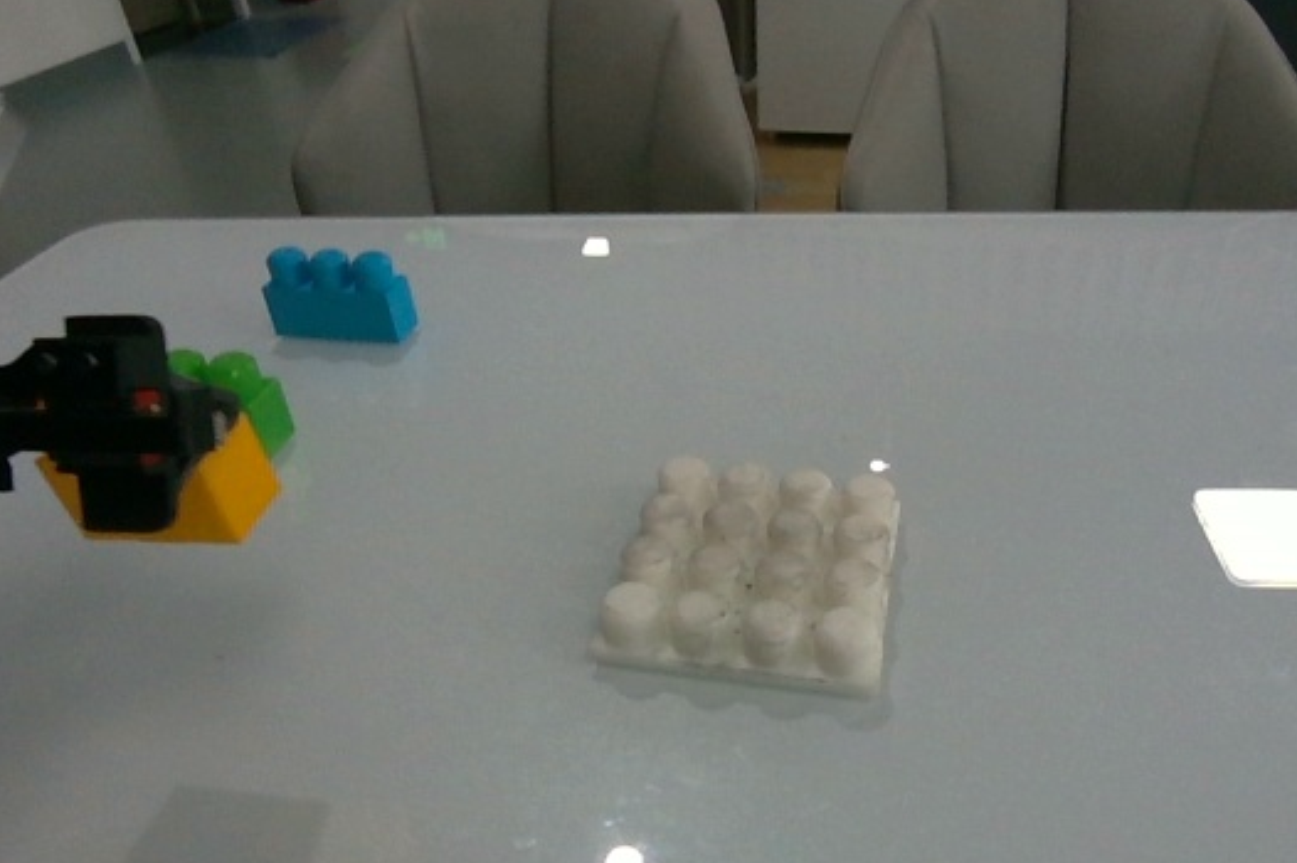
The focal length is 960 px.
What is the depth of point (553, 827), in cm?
37.5
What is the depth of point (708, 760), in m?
0.390
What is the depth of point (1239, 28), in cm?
96.5
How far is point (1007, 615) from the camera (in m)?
0.488
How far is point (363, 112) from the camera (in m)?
0.922
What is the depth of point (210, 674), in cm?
44.0
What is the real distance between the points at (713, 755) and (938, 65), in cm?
79.8
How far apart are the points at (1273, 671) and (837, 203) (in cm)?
62.7
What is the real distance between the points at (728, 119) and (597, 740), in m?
0.712
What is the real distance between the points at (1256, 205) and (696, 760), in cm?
83.4
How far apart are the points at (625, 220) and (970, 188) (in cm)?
35.4
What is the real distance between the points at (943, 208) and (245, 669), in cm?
82.5
